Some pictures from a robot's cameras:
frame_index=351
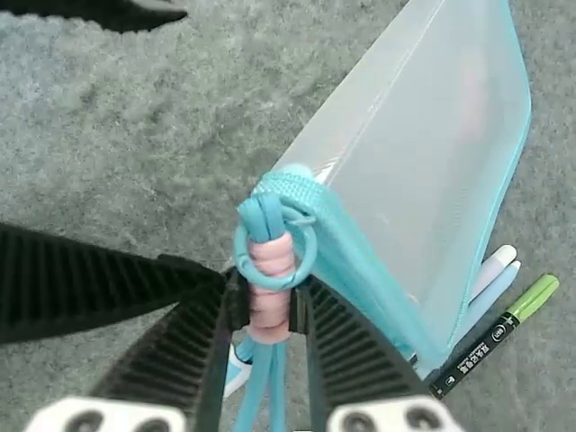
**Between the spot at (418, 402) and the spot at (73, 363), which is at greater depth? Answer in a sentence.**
The spot at (73, 363) is farther.

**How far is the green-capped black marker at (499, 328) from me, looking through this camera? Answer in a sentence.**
It's about 10.8 inches away.

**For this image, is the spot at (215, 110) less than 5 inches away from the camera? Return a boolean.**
false

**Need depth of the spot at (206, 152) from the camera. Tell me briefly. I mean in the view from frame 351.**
Roughly 10.2 inches.

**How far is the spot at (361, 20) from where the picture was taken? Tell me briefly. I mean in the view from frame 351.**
11.1 inches from the camera.

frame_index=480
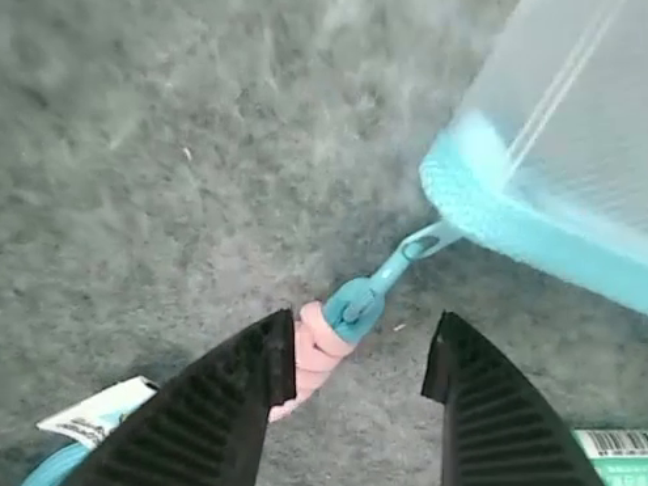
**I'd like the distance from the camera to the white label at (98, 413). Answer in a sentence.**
It's roughly 6.2 inches from the lens.

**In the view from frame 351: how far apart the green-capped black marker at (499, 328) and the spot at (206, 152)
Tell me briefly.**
About 8.9 inches apart.

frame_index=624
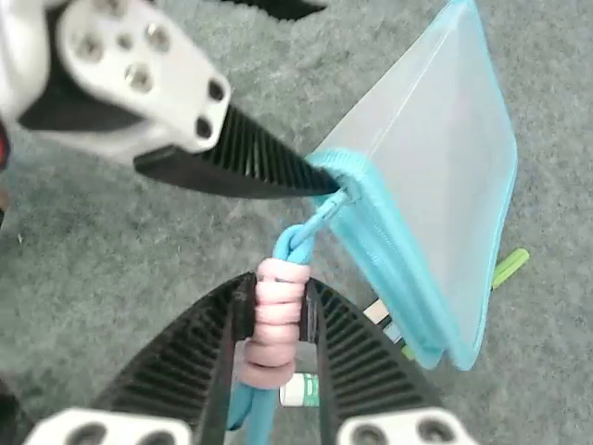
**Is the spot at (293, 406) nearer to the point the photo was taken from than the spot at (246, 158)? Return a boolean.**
false

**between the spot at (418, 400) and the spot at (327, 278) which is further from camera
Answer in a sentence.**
That's the spot at (327, 278).

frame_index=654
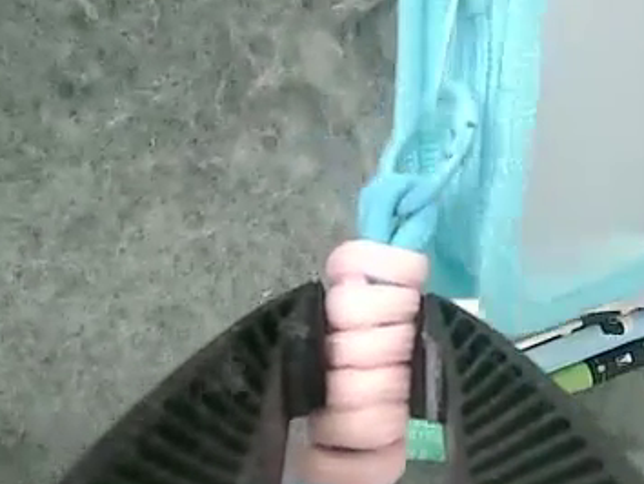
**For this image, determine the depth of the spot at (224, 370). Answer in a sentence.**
The depth is 4.4 inches.

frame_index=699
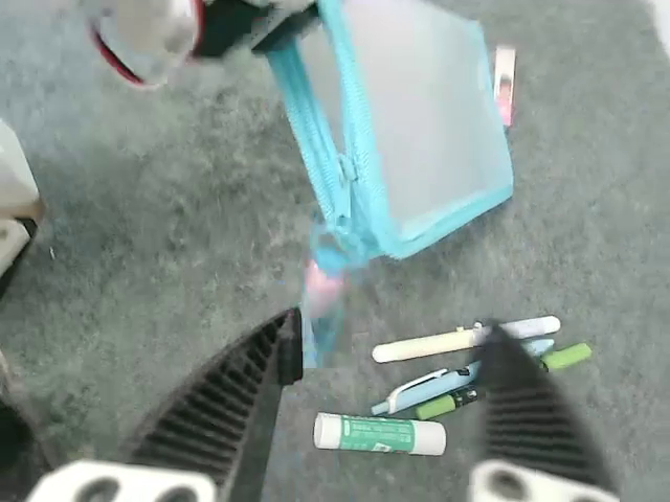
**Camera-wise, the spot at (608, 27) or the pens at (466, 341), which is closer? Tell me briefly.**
The pens at (466, 341), I think.

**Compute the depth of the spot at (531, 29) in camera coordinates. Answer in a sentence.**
The depth is 15.6 inches.

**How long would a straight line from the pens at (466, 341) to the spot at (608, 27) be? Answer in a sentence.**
I get 12.3 inches.

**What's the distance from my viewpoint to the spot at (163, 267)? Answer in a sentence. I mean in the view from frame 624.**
Its depth is about 10.6 inches.

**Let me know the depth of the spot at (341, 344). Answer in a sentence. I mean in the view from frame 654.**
It's roughly 5.1 inches from the lens.

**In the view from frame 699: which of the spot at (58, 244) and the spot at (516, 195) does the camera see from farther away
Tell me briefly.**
The spot at (516, 195), by depth.

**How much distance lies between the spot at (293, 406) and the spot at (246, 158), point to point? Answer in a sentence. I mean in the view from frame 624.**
I'd say 8.2 inches.

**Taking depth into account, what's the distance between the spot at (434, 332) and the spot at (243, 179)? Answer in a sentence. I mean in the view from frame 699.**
I'd say 6.5 inches.

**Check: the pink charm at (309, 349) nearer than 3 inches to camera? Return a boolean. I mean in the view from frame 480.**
false

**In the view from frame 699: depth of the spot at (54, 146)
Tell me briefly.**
About 11.2 inches from the camera.

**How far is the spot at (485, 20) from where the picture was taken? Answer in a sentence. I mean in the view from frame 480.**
Its depth is about 4.4 inches.

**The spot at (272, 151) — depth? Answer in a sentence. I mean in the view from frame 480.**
I'd say 4.9 inches.

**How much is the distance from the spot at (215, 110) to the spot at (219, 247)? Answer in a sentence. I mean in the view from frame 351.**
That's roughly 3.5 inches.

